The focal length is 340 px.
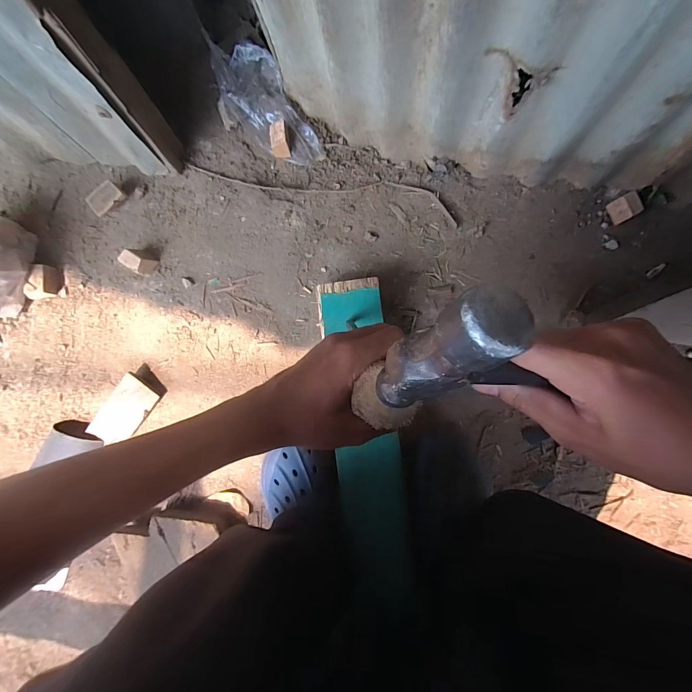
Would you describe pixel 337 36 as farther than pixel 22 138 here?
No

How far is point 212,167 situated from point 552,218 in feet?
1.833

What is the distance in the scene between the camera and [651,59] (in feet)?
1.082

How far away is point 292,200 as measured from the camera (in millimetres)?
577

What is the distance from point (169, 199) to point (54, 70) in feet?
0.662

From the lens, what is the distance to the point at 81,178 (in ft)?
1.951

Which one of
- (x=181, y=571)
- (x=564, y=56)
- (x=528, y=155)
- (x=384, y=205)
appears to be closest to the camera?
(x=181, y=571)

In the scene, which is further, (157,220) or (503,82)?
(157,220)

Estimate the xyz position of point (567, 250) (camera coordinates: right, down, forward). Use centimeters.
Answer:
(34.3, -14.8, 53.5)

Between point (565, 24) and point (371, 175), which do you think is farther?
point (371, 175)

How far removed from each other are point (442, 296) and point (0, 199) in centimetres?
77.3

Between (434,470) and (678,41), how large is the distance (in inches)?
20.18

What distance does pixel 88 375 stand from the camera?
22.71 inches

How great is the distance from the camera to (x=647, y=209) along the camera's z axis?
517 mm

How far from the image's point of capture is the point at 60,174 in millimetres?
590

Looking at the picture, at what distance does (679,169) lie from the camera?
455mm

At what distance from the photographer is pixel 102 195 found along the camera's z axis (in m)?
0.557

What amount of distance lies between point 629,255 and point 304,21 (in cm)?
55.3

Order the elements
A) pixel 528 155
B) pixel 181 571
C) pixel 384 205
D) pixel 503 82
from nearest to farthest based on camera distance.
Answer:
1. pixel 181 571
2. pixel 503 82
3. pixel 528 155
4. pixel 384 205

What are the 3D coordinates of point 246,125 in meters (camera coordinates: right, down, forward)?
(-0.169, -0.373, 0.583)

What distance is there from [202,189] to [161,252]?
0.410 feet

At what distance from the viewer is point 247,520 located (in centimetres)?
54.6

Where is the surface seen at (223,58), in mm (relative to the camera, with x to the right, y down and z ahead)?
(-200, -467, 561)
